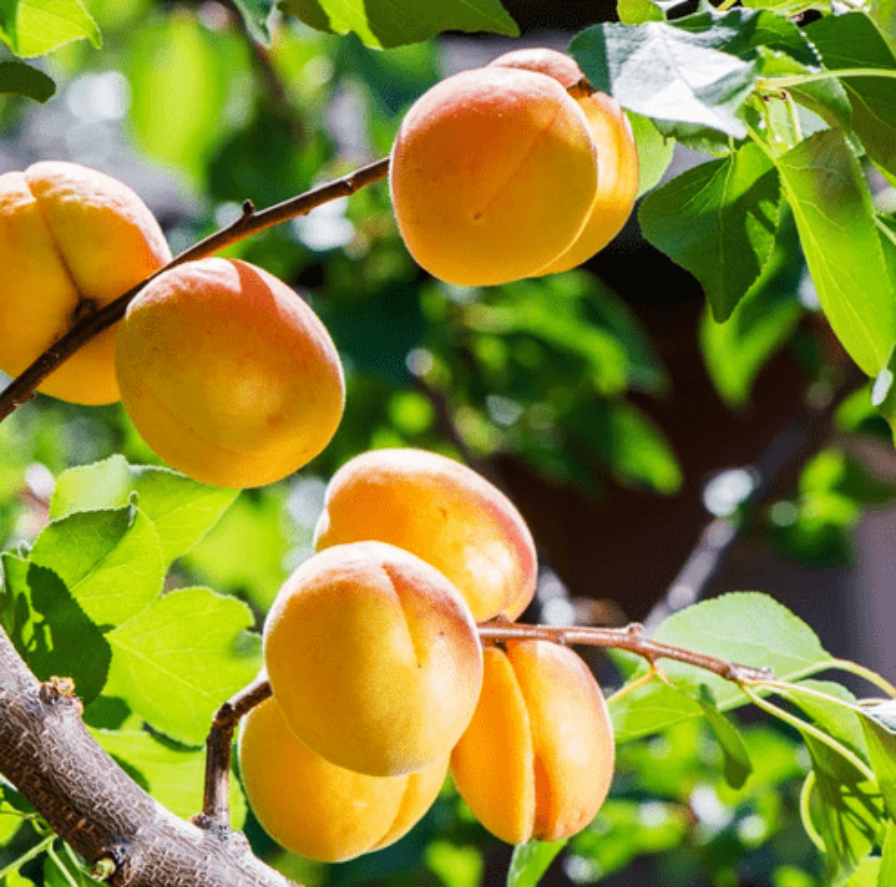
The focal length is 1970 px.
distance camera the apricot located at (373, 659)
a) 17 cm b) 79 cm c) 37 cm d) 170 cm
c
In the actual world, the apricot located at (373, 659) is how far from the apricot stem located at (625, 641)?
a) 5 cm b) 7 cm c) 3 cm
b
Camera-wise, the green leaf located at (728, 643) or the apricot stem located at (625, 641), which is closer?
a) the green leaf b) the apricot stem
b
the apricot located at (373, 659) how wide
4 cm
